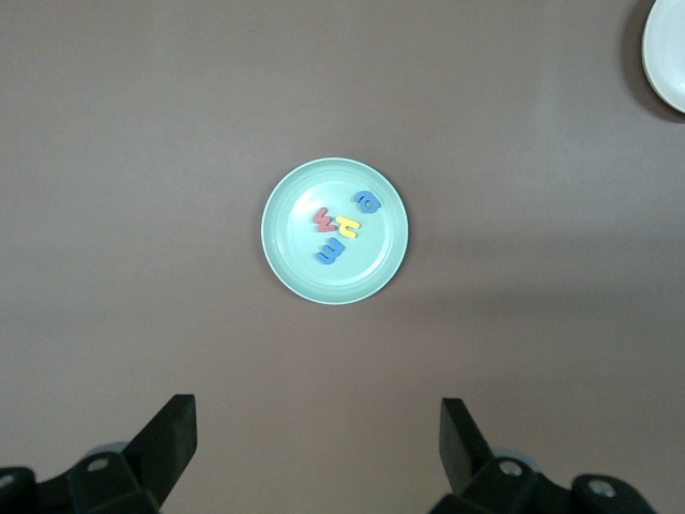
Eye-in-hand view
In the real scene, the surface at x=112, y=460 and the surface at x=347, y=306 are separated by fifty centimetres, point to point.
The surface at x=112, y=460 appears at a camera distance of eleven centimetres.
The z-distance from the camera to the surface at x=347, y=306 is sixty centimetres.
